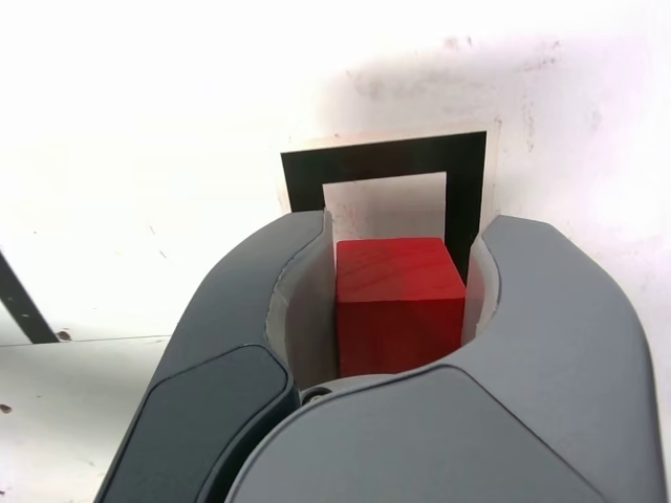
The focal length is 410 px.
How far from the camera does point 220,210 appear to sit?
0.702ft

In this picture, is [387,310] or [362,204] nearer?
[387,310]

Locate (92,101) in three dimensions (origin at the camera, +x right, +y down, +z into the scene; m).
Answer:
(-0.110, -0.069, 0.186)

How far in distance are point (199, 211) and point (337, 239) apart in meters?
0.074

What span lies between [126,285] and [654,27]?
28.7 centimetres

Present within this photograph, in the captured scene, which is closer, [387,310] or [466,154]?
[387,310]

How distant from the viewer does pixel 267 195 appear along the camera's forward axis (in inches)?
8.23

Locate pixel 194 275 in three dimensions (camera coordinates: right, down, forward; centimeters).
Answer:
(-8.0, 1.3, 23.6)

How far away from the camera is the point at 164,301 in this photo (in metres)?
0.247

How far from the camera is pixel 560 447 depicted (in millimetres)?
51

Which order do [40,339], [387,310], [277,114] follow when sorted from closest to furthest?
[387,310] < [277,114] < [40,339]

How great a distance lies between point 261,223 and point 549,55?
6.05 inches

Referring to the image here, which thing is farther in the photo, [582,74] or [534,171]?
[534,171]

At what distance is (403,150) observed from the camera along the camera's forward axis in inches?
7.68

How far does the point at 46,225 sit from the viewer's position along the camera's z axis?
221 millimetres

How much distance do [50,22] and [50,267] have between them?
132 mm

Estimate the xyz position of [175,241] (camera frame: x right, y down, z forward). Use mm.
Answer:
(-86, -6, 225)

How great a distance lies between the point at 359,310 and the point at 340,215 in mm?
102

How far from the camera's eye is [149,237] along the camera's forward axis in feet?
0.733

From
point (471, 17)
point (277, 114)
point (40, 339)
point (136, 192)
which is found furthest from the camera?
point (40, 339)

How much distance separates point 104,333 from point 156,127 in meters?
0.147

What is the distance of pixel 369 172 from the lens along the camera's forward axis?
0.201 metres

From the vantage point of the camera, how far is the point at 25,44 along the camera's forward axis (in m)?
0.175
